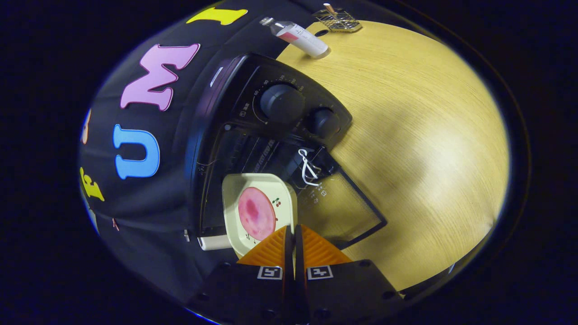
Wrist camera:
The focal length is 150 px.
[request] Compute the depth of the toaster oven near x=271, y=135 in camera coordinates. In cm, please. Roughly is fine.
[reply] approximately 14cm
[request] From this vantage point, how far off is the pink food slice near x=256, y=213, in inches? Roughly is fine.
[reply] approximately 8in
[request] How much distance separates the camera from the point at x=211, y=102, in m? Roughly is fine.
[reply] approximately 0.09m
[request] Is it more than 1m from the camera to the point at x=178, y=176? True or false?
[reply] false
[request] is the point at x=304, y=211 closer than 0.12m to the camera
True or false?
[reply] false
